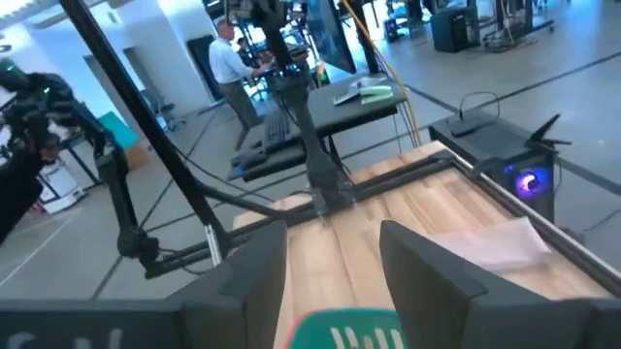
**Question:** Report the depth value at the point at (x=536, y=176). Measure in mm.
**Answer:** 1171 mm

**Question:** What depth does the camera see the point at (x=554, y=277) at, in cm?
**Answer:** 54.0 cm

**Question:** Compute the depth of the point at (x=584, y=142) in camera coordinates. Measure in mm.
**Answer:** 2080 mm

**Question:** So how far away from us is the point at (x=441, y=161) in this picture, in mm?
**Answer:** 936 mm

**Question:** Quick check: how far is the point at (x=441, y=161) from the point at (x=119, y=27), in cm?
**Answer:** 593.1 cm

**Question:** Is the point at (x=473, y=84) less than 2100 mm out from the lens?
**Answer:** no

